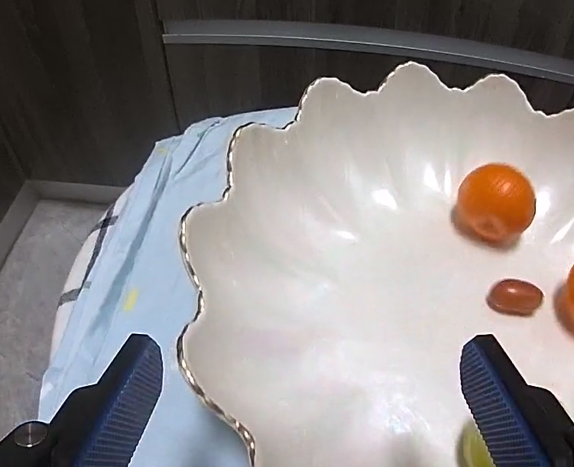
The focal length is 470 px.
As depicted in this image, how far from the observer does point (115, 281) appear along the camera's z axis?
0.816 ft

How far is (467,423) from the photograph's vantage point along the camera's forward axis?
20.0 centimetres

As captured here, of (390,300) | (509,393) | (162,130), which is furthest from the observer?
(162,130)

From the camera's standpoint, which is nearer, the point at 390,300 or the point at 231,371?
the point at 231,371

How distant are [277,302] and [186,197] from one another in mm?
102

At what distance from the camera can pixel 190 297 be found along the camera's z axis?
0.815ft

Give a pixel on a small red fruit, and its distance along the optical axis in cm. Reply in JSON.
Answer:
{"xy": [516, 296], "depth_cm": 23.1}

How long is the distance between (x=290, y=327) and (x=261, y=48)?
1.512ft

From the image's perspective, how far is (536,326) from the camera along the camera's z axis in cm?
23.1

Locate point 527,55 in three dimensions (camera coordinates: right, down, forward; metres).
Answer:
(0.313, -0.232, 0.525)

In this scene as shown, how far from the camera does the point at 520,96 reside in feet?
0.879

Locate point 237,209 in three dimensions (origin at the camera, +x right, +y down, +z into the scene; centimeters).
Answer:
(-2.4, -1.1, 22.5)

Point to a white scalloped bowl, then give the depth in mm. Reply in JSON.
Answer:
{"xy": [317, 309], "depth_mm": 241}

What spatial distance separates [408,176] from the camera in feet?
0.928

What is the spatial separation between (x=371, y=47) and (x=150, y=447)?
0.521 metres

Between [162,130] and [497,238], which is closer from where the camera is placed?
[497,238]

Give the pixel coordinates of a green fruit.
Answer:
(478, 458)

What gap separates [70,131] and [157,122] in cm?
18.0

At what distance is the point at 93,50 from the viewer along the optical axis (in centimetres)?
61.8

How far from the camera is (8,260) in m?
0.862
